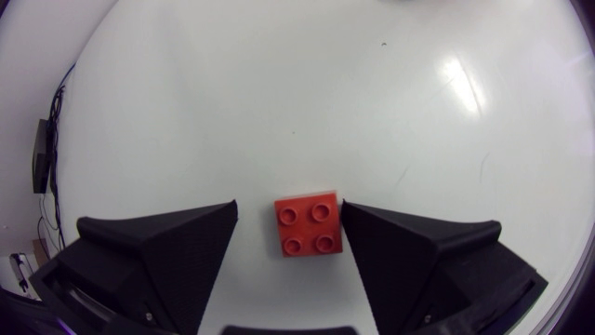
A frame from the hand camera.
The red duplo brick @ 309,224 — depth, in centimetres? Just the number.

10.0

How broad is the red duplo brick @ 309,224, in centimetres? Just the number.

3.1

